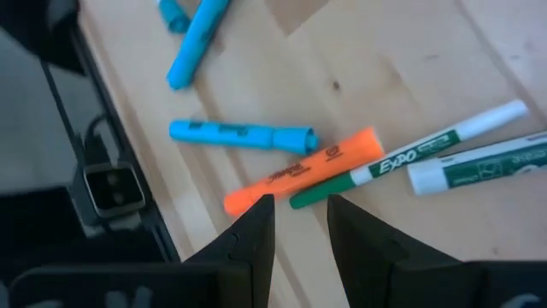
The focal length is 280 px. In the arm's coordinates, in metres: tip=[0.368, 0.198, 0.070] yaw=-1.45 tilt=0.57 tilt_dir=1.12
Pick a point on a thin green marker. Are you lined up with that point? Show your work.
Thin green marker: pixel (494, 118)
Spot straight below the gripper: (345, 180)
Offset right in the image ≈ 0.073 m
Offset up in the image ≈ 0.035 m
Image right, in the arm's axes = (cos(yaw), sin(yaw)) = (cos(-1.45), sin(-1.45)) = (0.121, -0.993)
Image up, in the arm's axes = (-sin(yaw), cos(yaw)) = (0.993, 0.121)
Move = offset right * image right + offset up * image up = 0.073 * (0.121, -0.993) + 0.035 * (0.993, 0.121) = (0.044, -0.068) m
Goal = tip + move = (0.368, 0.198) + (0.044, -0.068) = (0.412, 0.130) m
Length of the move = sqrt(0.044^2 + (-0.068)^2) = 0.081 m
Lined up (within 0.02 m)? 0.081 >= 0.02, so no
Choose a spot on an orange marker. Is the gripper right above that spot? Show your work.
Orange marker: pixel (360, 150)
Spot straight below the gripper: (345, 180)
Offset right in the image ≈ 0.009 m
Offset up in the image ≈ 0.019 m
Image right, in the arm's axes = (cos(yaw), sin(yaw)) = (cos(-1.45), sin(-1.45)) = (0.121, -0.993)
Image up, in the arm's axes = (-sin(yaw), cos(yaw)) = (0.993, 0.121)
Move = offset right * image right + offset up * image up = 0.009 * (0.121, -0.993) + 0.019 * (0.993, 0.121) = (0.020, -0.007) m
Goal = tip + move = (0.368, 0.198) + (0.020, -0.007) = (0.388, 0.191) m
Length of the move = sqrt(0.020^2 + (-0.007)^2) = 0.021 m
Lined up (within 0.02 m)? 0.021 >= 0.02, so no
